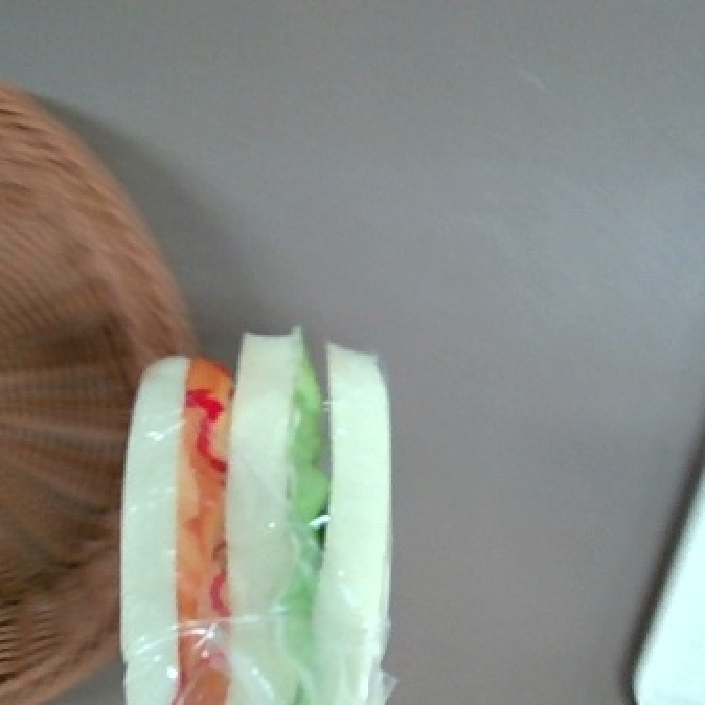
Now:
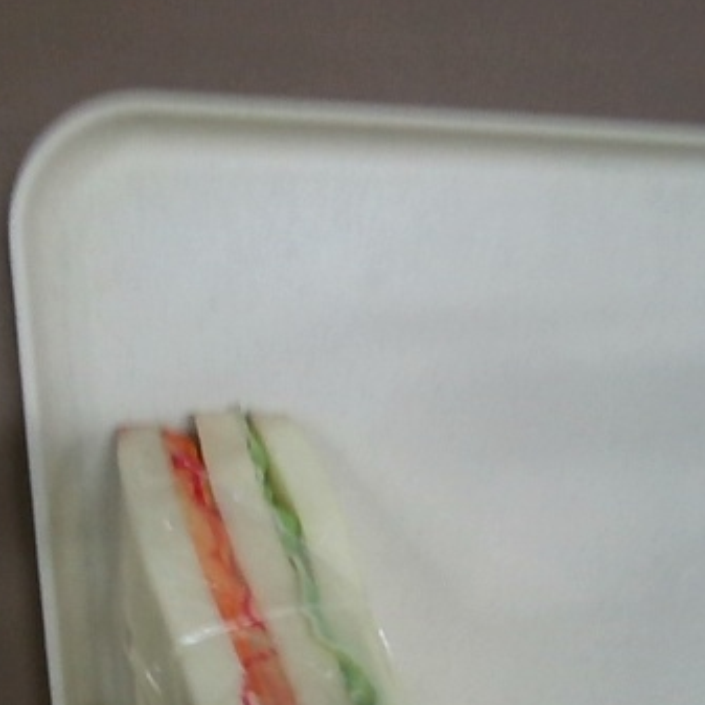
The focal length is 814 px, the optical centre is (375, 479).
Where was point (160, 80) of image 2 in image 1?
out of view
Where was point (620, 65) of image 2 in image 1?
out of view
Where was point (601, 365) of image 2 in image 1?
out of view
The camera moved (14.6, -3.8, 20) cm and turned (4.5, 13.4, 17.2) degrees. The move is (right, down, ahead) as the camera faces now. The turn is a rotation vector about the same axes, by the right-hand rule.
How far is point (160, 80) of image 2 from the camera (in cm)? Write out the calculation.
Same point in image 1: out of view, so can't triangulate
Estimated depth ≈ 20.8 cm
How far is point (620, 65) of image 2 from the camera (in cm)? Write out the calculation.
Same point in image 1: out of view, so can't triangulate
Estimated depth ≈ 24.4 cm
